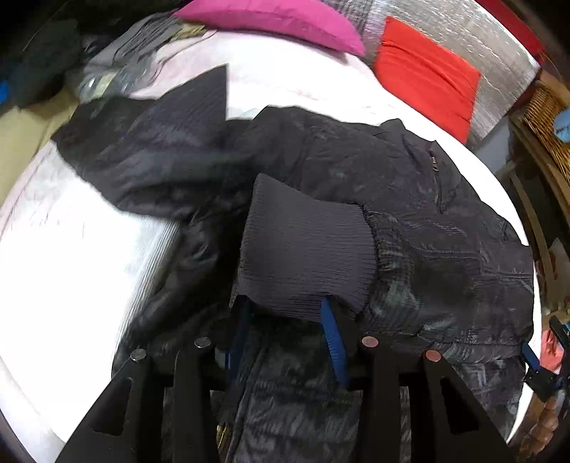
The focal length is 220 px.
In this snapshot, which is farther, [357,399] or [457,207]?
[457,207]

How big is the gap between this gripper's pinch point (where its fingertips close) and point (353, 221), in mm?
69

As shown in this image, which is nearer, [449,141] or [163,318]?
[163,318]

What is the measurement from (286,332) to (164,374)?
0.08 metres

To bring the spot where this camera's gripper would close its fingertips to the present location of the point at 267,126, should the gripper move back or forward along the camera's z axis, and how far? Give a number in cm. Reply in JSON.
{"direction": "forward", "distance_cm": 5.9}

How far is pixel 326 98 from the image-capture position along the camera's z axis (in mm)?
339

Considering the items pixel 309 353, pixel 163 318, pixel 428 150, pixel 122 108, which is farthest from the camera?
pixel 428 150

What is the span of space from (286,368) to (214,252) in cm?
8.4

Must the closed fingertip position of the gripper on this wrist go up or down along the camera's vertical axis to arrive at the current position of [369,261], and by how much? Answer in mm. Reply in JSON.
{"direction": "up", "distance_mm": 24}

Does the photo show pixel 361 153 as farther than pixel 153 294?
Yes

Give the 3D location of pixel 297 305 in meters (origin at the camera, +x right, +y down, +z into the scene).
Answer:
(0.008, 0.034, 0.121)

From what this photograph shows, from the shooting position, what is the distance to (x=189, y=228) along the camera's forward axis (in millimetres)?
130

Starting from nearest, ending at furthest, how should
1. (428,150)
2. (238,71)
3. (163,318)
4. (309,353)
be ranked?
1. (163,318)
2. (309,353)
3. (428,150)
4. (238,71)

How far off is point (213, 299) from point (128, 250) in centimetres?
8.9

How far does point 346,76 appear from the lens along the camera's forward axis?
32.2 centimetres

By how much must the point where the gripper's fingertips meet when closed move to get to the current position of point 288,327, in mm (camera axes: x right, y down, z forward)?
(3, 18, 1)

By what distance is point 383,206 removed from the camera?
19.6cm

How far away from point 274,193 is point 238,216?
28 millimetres

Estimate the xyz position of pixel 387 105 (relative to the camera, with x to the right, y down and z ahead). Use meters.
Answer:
(0.230, -0.310, 0.372)

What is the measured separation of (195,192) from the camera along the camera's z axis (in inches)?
5.18

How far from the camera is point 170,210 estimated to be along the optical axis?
12.7 centimetres

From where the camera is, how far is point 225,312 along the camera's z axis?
124mm

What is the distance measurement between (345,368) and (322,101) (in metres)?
0.41

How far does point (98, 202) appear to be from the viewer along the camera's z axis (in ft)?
0.53

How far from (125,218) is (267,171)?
0.439ft

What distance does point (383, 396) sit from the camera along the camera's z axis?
48 millimetres

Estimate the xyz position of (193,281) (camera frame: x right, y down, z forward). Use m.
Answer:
(-0.053, 0.022, 0.119)
